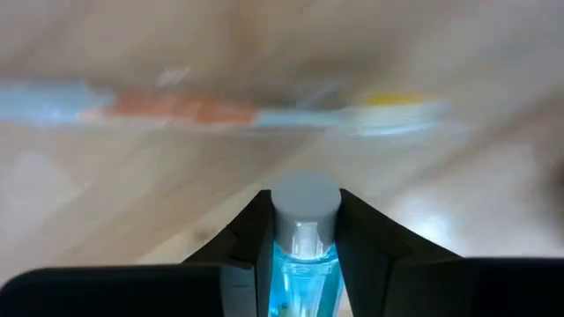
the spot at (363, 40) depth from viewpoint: 11.0 cm
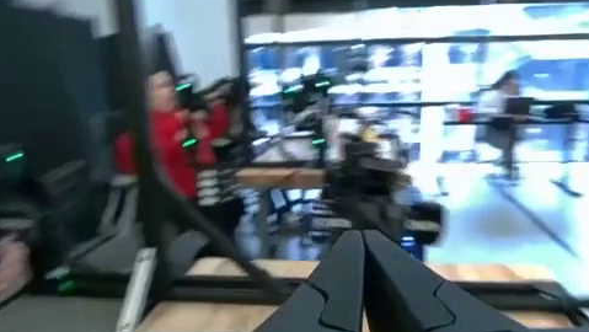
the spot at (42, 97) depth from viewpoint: 289.0 cm
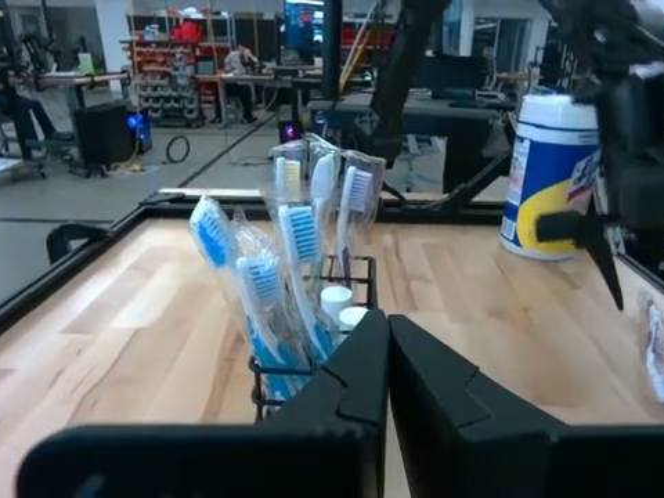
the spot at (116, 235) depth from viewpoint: 74.1 cm
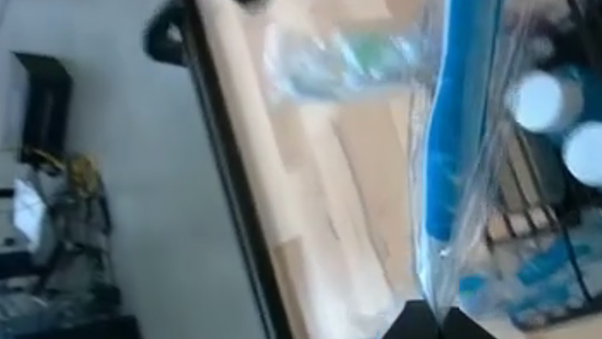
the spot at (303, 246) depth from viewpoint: 51.2 cm
